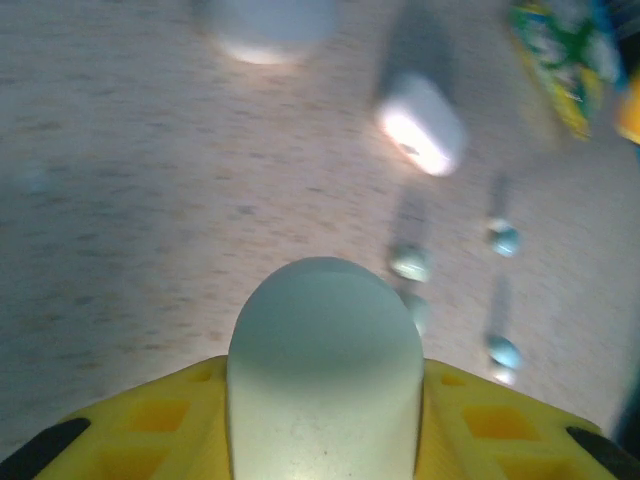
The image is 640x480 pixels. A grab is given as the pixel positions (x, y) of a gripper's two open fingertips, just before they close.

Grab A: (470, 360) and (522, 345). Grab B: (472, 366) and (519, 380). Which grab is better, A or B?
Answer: A

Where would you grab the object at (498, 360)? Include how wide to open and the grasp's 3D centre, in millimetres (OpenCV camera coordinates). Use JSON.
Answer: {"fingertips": [[470, 340], [523, 364]], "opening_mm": 60, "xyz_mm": [113, 72, 244]}

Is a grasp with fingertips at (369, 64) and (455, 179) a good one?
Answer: Yes

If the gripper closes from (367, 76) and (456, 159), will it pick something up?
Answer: Yes

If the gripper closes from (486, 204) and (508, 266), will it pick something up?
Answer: No

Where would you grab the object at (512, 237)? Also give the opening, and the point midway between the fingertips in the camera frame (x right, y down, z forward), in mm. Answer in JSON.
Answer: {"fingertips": [[473, 220], [520, 250]], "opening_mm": 57, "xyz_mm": [123, -2, 267]}

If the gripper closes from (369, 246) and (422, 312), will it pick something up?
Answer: No

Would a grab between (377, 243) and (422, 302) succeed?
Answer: No

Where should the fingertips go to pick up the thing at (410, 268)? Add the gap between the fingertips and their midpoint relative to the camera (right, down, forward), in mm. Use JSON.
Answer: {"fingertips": [[381, 236], [427, 292]], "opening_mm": 43, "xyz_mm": [46, 14, 209]}

